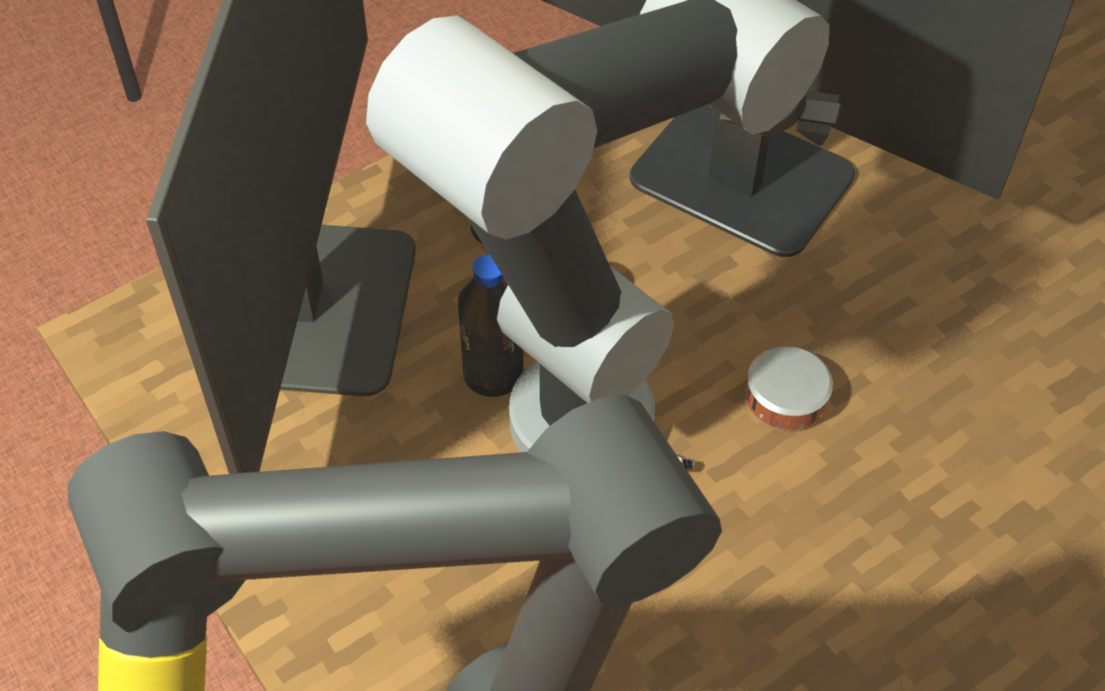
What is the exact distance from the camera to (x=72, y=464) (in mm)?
2239

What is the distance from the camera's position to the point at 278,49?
48.83 inches

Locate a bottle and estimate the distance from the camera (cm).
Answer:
(485, 335), 138.4 cm

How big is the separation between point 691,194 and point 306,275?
0.46m

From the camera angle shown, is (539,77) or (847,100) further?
(847,100)

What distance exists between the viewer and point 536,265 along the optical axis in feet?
3.65

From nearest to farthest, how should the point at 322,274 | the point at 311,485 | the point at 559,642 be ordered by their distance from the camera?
1. the point at 311,485
2. the point at 559,642
3. the point at 322,274

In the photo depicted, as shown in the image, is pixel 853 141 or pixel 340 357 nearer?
pixel 340 357

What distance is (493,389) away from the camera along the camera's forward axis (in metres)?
1.46

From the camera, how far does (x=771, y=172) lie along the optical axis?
164.3 centimetres

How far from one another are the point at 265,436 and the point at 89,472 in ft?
1.33

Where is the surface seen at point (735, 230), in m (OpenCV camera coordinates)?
(0.202, -0.127, 1.590)

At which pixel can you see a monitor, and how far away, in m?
(268, 220), 1.253 m

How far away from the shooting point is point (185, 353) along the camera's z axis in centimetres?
149.6

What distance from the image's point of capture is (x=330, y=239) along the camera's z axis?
1578mm

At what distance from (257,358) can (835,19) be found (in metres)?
0.65

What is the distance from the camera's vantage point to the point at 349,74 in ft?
5.06

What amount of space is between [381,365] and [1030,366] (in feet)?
2.20

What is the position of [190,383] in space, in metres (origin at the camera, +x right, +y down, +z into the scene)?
(-0.370, 0.039, 1.473)
